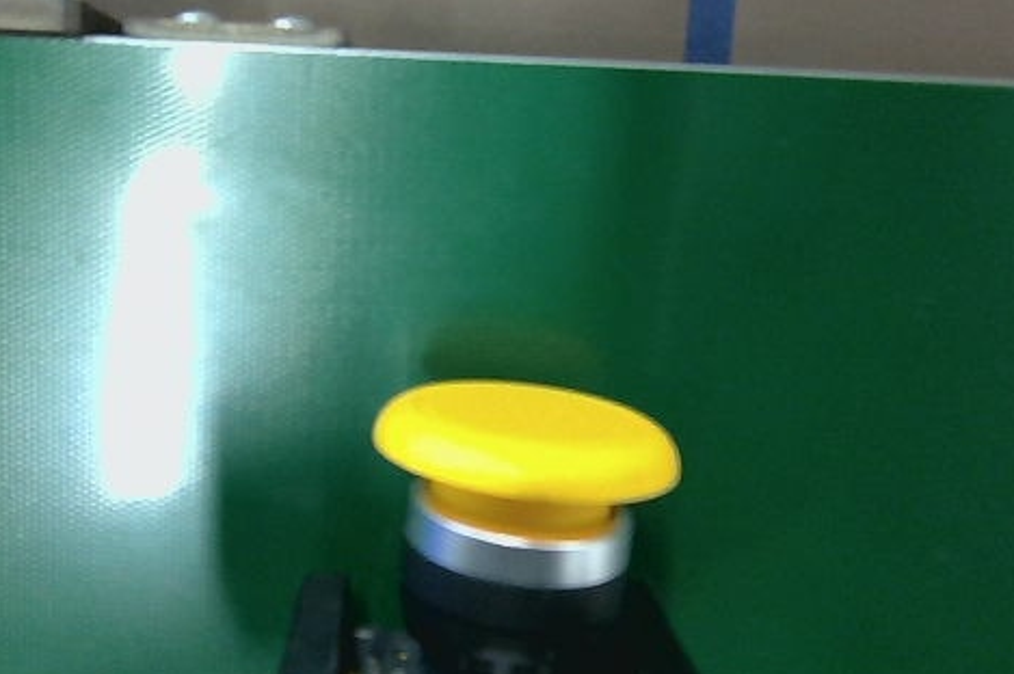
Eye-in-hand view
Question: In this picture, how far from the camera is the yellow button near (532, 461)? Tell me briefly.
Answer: Close to 128 millimeters.

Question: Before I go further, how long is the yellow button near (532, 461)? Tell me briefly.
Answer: around 41 millimeters

